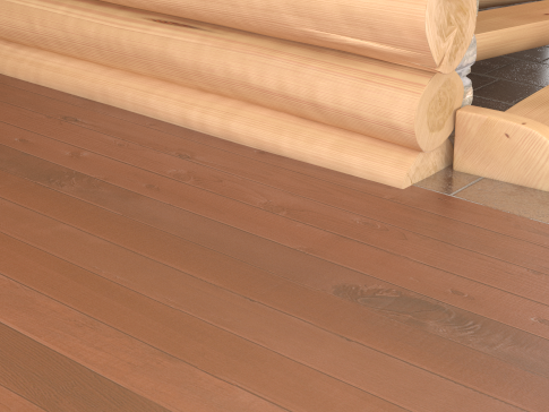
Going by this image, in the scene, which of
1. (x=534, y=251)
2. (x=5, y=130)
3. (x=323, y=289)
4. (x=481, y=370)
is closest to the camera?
(x=481, y=370)

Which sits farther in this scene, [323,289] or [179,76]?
[179,76]

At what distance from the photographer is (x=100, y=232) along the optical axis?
12.3 ft

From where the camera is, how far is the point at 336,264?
3.47 metres

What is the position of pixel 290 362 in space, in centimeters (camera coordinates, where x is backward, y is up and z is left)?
(-289, -45, -5)

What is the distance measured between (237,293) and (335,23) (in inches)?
52.6

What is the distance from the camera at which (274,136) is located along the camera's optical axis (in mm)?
4477

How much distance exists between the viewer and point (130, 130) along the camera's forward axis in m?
4.81

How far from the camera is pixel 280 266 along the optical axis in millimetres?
3461

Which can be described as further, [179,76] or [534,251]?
[179,76]

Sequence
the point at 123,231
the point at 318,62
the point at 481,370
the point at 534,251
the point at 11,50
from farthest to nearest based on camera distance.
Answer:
the point at 11,50, the point at 318,62, the point at 123,231, the point at 534,251, the point at 481,370

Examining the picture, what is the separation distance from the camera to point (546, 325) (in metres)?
3.04

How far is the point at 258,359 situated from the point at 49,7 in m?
3.16

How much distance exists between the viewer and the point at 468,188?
4.07 m

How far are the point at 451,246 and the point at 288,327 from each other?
0.81 metres

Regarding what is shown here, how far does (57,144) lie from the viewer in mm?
4648

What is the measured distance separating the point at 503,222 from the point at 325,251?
0.72m

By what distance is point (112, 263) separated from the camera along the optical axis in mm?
3515

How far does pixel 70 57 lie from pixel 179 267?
2371mm

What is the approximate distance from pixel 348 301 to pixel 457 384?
1.85 ft

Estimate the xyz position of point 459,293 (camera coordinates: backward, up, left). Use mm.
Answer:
(-3246, -287, -603)

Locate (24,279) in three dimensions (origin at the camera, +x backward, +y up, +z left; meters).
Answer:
(-3.42, -0.24, 0.83)

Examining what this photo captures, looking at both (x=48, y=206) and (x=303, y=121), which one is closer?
(x=48, y=206)
